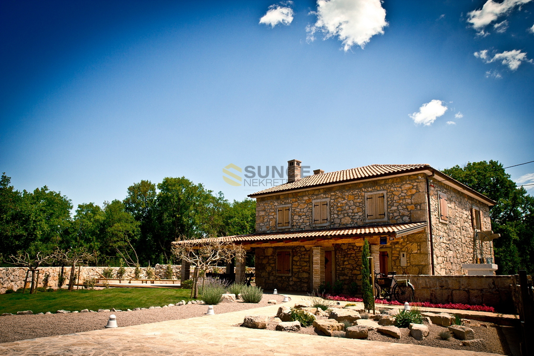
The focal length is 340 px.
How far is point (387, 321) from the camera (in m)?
7.449
